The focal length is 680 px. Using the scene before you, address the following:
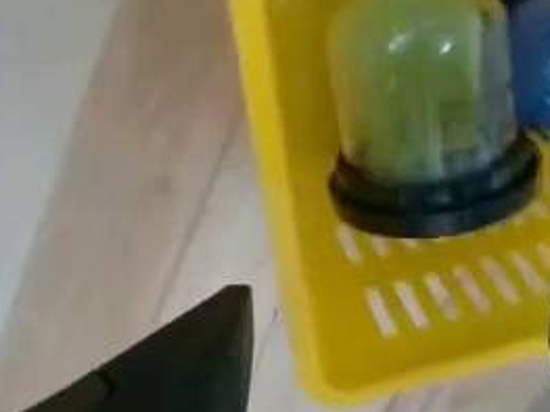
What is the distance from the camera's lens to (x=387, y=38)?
0.120m

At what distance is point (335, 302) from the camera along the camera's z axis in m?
0.145

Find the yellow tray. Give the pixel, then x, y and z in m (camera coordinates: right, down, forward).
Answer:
(509, 272), at (0.052, 0.015, 0.148)

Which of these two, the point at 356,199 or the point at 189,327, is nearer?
the point at 189,327

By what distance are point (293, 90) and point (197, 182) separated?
0.108ft

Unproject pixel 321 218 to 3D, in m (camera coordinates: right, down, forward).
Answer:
(0.011, 0.003, 0.162)

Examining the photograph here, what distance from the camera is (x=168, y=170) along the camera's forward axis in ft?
0.550

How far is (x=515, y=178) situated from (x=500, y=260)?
1.06 inches

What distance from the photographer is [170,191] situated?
0.170 meters

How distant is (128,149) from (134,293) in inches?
1.53

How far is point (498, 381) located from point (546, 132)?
0.104 m

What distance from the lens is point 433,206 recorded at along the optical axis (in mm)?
129

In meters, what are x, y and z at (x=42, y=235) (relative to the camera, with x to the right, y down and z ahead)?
(-0.055, 0.007, 0.169)

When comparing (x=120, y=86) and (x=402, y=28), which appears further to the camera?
(x=120, y=86)

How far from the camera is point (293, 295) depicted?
0.407 ft

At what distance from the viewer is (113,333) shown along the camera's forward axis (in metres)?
0.183

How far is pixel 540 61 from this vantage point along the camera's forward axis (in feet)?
0.444

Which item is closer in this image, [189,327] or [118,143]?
[189,327]
